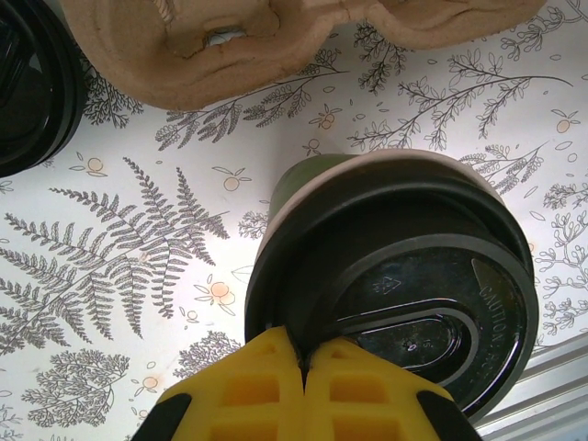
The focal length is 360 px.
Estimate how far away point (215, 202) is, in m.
0.21
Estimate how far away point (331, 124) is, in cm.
20.3
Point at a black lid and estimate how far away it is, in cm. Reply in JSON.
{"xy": [413, 266], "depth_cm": 8.7}
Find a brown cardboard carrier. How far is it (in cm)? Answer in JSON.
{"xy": [143, 43], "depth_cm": 16.0}
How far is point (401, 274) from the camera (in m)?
0.09
